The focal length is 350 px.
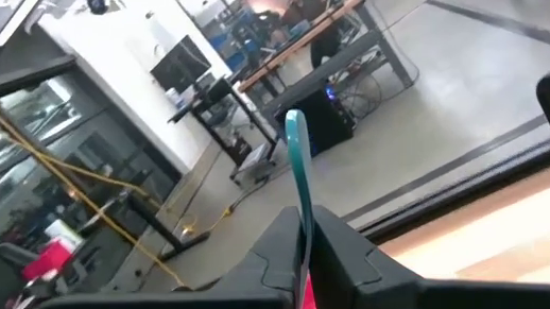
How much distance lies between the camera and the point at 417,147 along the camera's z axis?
2104mm

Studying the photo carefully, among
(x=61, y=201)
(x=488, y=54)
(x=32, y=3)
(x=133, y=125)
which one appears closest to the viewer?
(x=488, y=54)

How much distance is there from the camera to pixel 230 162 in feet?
14.231

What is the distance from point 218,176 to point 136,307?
13.935 feet

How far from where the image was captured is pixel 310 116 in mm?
2779

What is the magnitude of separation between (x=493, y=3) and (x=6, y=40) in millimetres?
4244

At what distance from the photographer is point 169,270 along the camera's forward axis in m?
2.953

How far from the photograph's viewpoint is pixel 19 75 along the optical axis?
11.417ft

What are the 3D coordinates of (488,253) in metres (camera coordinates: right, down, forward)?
(0.182, 0.084, 0.292)

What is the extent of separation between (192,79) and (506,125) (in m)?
2.329

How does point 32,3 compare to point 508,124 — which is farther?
point 32,3

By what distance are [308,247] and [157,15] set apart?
4.625m

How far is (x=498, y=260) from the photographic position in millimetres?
281

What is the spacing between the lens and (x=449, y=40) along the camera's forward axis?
3029mm

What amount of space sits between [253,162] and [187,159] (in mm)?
1718

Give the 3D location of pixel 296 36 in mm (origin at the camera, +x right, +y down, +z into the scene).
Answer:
(178, -966, 2836)

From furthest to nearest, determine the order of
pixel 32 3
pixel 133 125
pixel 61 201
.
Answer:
pixel 133 125 > pixel 61 201 > pixel 32 3

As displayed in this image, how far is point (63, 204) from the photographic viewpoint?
10.964 ft

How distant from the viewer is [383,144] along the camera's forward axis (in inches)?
93.79

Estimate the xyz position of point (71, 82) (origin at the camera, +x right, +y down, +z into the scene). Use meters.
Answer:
(-2.432, -0.862, 4.054)

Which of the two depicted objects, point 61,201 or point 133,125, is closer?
point 61,201

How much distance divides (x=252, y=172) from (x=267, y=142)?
33.9cm

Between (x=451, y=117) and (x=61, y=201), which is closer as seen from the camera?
(x=451, y=117)
